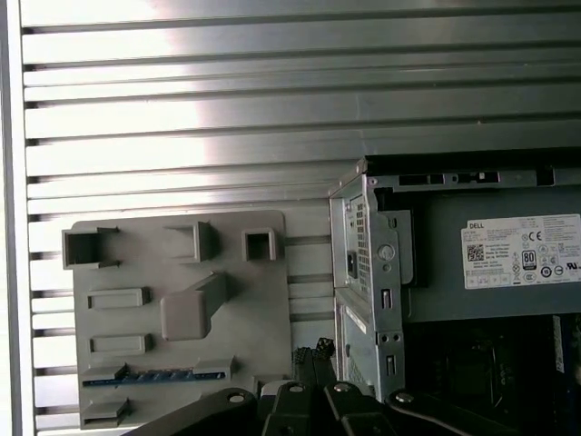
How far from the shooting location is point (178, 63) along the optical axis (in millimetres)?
381

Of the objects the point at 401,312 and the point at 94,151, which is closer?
the point at 401,312

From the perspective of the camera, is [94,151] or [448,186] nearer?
[448,186]

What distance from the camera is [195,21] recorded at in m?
0.38

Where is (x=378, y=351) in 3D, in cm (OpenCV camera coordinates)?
(5.1, 7.3, 20.5)

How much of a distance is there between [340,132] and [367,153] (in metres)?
0.04

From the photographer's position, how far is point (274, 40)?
383 mm

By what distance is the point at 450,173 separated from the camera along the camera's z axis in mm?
213

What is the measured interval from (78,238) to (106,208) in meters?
0.04

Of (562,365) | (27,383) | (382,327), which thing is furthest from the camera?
(27,383)

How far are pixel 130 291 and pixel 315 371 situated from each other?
0.888 ft

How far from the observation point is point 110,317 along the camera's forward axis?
36.3 cm

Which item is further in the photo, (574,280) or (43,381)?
(43,381)

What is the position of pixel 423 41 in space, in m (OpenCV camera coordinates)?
(0.145, -0.196, 0.386)

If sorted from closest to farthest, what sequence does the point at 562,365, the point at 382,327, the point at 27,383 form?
the point at 382,327
the point at 562,365
the point at 27,383

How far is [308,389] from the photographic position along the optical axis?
0.11 meters

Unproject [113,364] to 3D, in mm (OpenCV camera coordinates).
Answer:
(-177, 143, 360)

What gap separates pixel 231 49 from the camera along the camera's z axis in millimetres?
382

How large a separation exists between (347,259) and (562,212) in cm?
17.7

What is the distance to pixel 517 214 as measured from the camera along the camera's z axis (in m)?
0.22

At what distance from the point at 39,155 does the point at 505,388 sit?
0.54m

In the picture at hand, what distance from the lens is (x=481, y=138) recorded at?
0.38 meters

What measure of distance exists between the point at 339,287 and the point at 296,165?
5.25 inches
